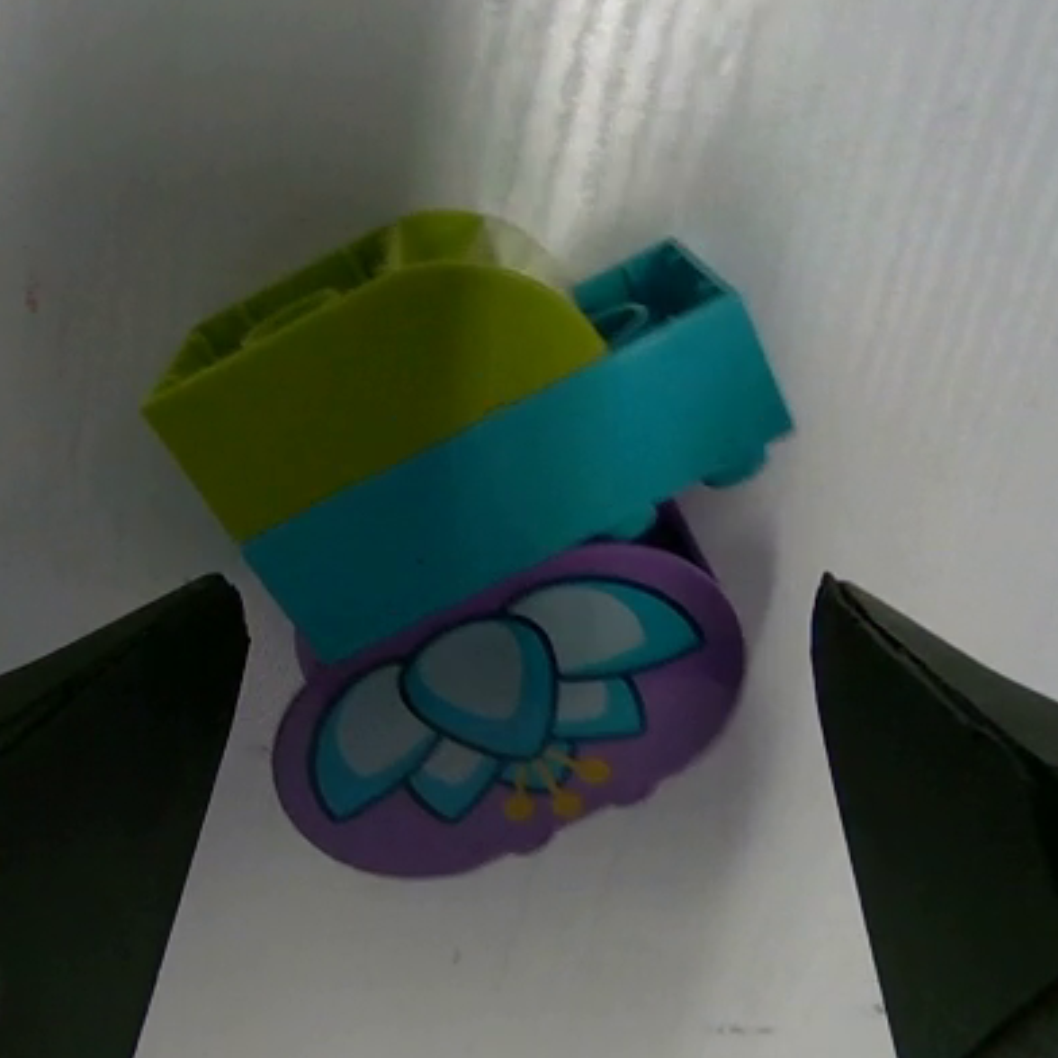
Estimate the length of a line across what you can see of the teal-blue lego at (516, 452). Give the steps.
Actual span ≈ 6.2 cm
Endpoints: (264, 579), (754, 334)
Span in pixels = √((754 - 264)² + (579 - 334)²) = 548 px
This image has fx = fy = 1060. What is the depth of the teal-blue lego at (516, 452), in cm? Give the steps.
Distance from the camera = focal length × actual span / span in pixels = 1060 × 6.2 / 548 = 12.0 cm
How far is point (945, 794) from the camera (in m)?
0.097
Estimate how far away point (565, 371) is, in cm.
11.7
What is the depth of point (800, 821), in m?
0.190
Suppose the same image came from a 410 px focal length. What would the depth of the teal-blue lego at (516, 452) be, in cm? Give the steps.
Distance from the camera = focal length × actual span / span in pixels = 410 × 6.2 / 548 = 4.6 cm
